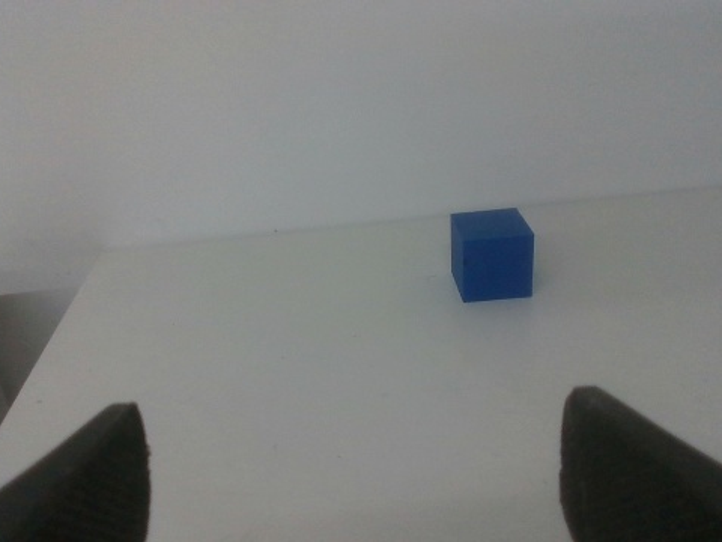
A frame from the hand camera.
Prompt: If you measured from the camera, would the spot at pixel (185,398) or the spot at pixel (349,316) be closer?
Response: The spot at pixel (185,398).

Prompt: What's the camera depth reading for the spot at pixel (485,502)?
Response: 32.8 cm.

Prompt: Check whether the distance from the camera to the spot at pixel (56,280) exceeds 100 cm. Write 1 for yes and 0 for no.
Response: 0

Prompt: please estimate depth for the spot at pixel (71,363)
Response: 46.7 cm.

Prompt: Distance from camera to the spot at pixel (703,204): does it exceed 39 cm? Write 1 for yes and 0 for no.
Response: 1

